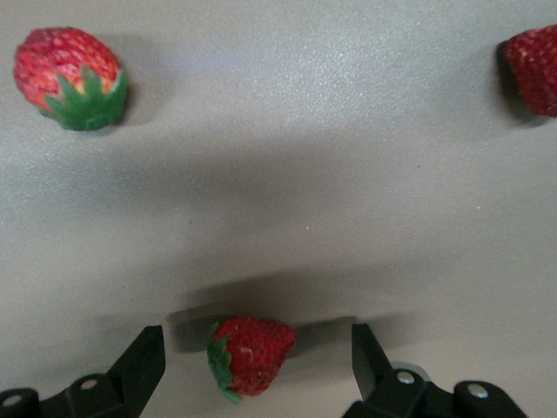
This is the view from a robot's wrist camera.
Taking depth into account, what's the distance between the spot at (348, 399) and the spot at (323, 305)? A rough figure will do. About 5 cm.
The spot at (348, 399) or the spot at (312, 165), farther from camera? The spot at (348, 399).
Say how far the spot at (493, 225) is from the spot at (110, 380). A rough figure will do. About 16 cm.
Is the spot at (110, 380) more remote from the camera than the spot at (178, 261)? No.
